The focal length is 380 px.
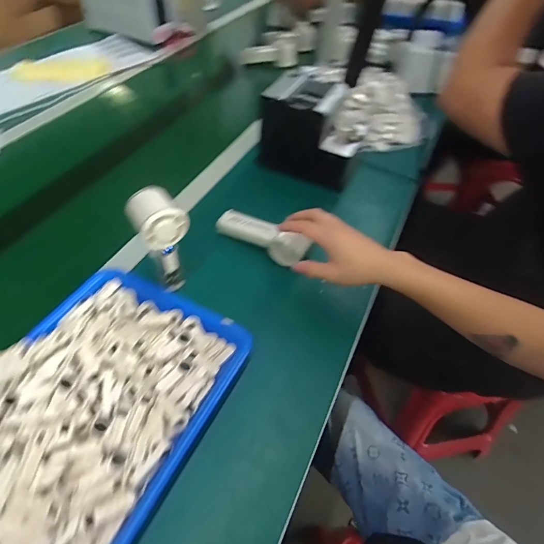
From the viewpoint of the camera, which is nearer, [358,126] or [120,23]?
[358,126]

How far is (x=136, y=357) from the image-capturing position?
458 mm

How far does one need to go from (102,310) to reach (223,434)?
0.225 meters

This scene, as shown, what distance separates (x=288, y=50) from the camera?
1.079m

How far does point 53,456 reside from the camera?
1.222 ft

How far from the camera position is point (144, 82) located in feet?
4.103

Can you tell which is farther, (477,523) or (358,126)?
(358,126)

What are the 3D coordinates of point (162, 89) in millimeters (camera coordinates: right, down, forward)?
(-380, -635, 1320)

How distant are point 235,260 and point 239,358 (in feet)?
0.593

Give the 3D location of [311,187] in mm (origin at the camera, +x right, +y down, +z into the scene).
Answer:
(75, -162, 730)

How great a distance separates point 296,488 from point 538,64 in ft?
2.920

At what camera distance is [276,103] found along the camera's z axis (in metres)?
0.644

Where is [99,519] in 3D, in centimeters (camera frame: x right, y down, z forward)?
(-16.3, 23.3, 35.8)

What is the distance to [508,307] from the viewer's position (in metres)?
0.434

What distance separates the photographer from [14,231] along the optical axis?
0.648 metres

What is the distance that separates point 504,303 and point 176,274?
0.427m

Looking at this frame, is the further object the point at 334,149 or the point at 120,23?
the point at 120,23

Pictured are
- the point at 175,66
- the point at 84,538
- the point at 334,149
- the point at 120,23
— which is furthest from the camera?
the point at 175,66

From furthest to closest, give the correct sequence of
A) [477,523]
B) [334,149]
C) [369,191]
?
[369,191] → [334,149] → [477,523]

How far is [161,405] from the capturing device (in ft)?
1.437

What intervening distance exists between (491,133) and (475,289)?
22.3cm

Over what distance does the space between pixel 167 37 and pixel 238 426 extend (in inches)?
45.44

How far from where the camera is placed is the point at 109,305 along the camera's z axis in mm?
512
